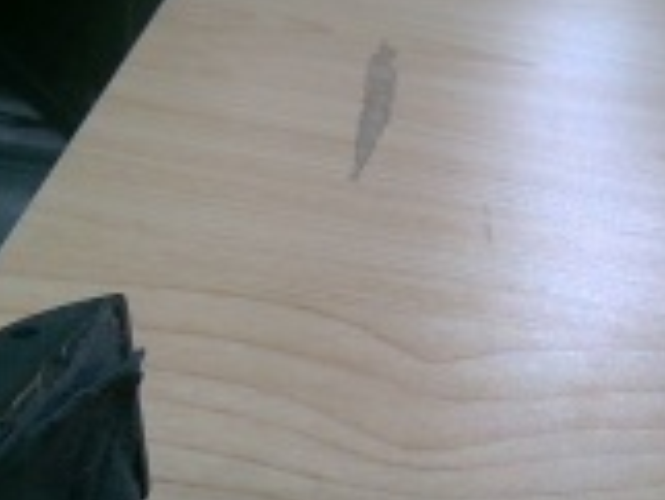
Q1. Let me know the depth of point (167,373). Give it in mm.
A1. 173 mm

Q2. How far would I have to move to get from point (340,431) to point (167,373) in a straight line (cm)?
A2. 3.5 cm

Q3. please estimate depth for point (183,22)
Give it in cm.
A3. 30.4 cm

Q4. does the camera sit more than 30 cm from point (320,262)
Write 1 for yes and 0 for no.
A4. 0

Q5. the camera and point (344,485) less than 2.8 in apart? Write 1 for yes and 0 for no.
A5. 0

